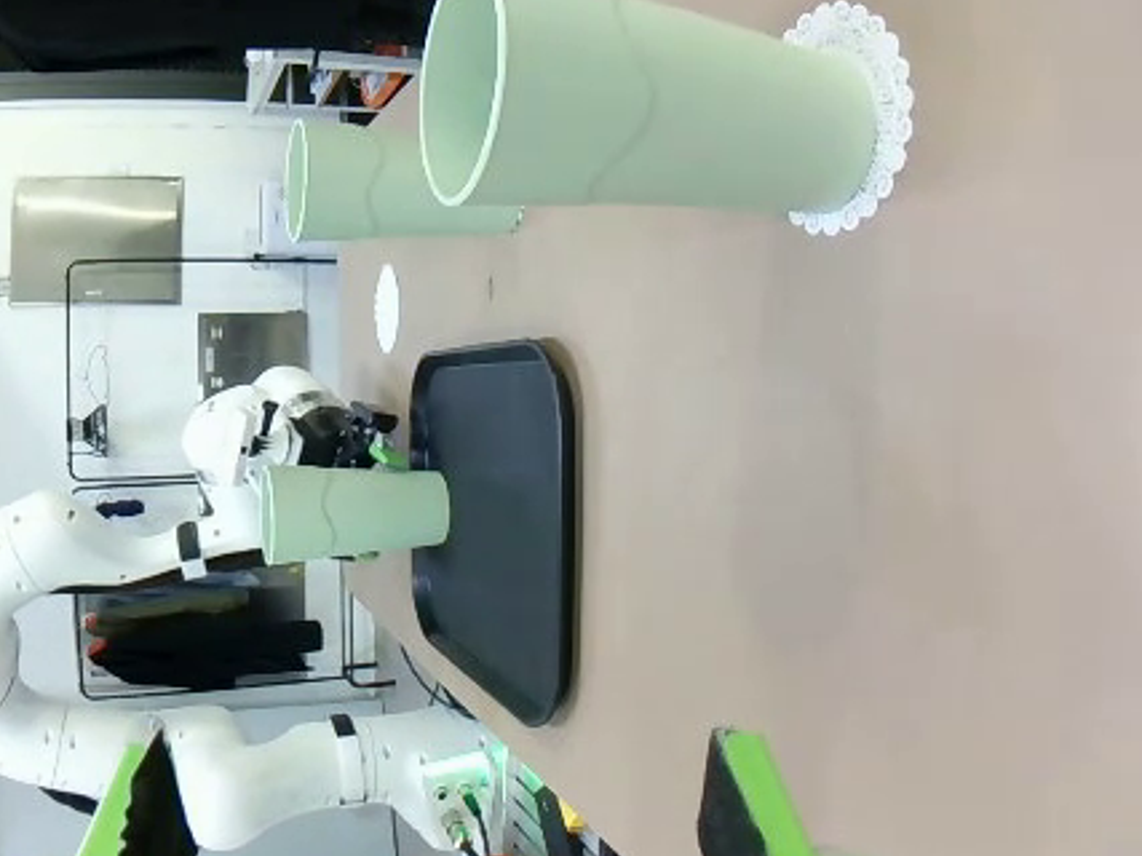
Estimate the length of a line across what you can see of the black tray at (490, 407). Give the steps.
Physical size ≈ 26.4 cm
Opposite edges: (492, 346), (492, 696)
Size in the image = 696 − 346 = 350 px
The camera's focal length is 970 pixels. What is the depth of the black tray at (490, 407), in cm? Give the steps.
Distance from the camera = focal length × physical size ÷ size in the image = 970 × 26.4 ÷ 350 = 73.2 cm
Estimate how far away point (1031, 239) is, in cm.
26.0
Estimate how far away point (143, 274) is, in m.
4.296
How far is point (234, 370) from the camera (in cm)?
445.5
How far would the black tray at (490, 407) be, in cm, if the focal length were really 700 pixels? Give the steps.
Distance from the camera = focal length × physical size ÷ size in the image = 700 × 26.4 ÷ 350 = 52.8 cm
